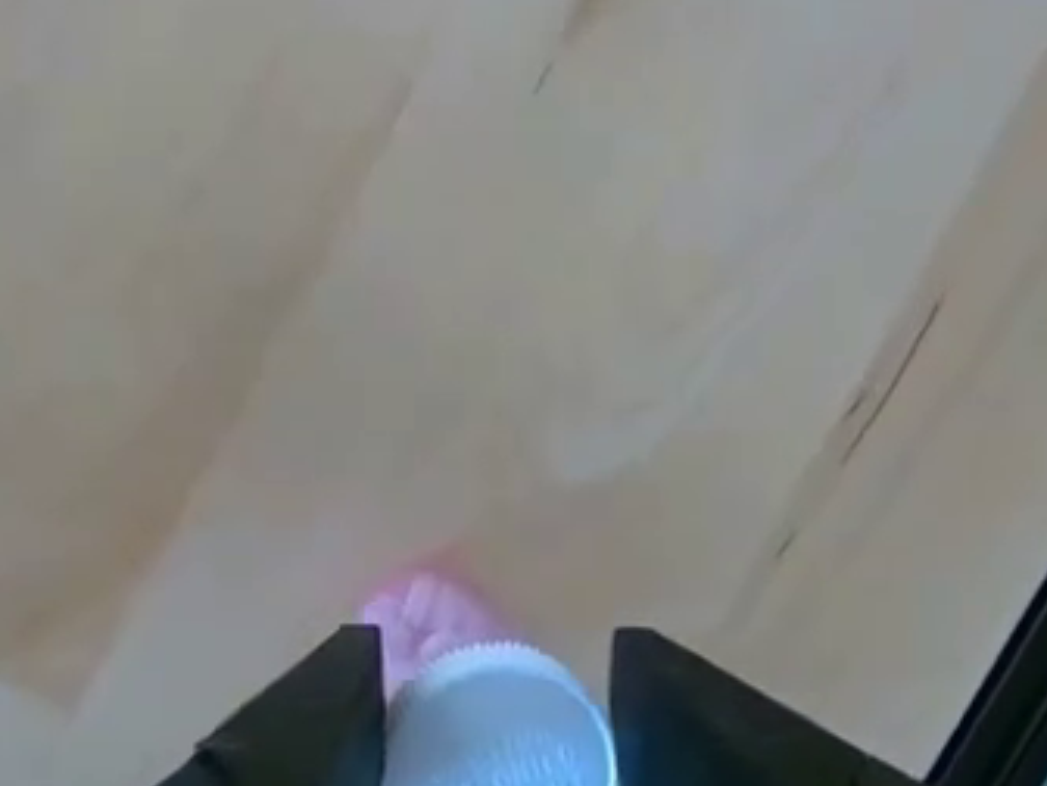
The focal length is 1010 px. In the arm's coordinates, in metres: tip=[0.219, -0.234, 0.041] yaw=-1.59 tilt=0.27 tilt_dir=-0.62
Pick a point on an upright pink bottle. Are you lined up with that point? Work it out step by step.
Upright pink bottle: pixel (493, 778)
Going straight down, the gripper lands at: (514, 677)
Error right in the image ~ -0.004 m
Error up in the image ~ -0.010 m
Image right, in the arm's axes = (cos(yaw), sin(yaw)) = (cos(-1.59), sin(-1.59)) = (-0.019, -1.000)
Image up, in the arm's axes = (-sin(yaw), cos(yaw)) = (1.000, -0.019)
Move = error right * image right + error up * image up = -0.004 * (-0.019, -1.000) + (-0.010) * (1.000, -0.019) = (-0.010, 0.004) m
New position = tip + move = (0.219, -0.234) + (-0.010, 0.004) = (0.209, -0.230) m
Distance to move = sqrt((-0.010)**2 + 0.004**2) = 0.011 m
Lined up (within 0.02 m)? 0.011 < 0.02, so yes
